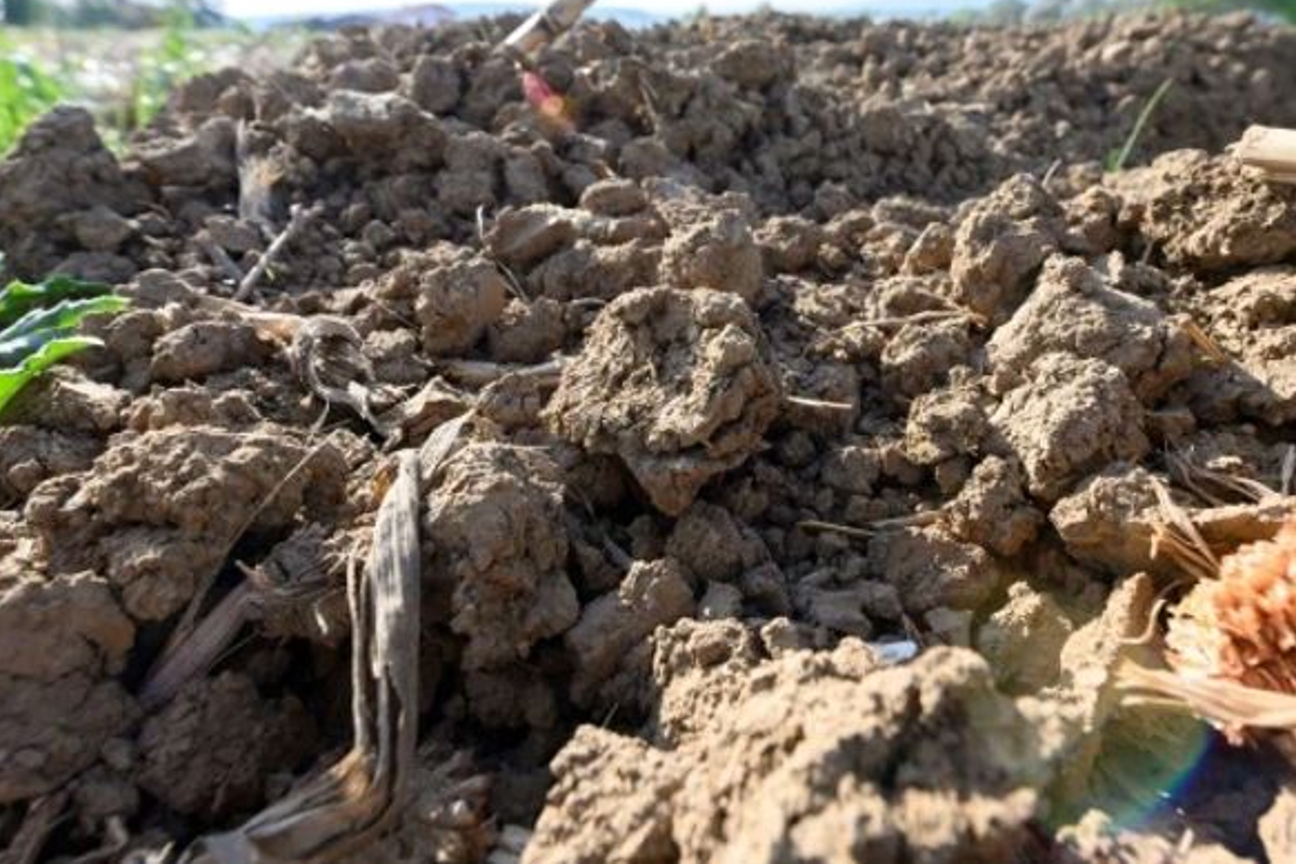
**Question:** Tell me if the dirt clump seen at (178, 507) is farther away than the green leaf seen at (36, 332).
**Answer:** no

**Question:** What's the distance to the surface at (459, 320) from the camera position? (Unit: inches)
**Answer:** approximately 17 inches

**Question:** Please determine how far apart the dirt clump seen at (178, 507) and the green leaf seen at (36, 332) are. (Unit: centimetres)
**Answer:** approximately 13 centimetres

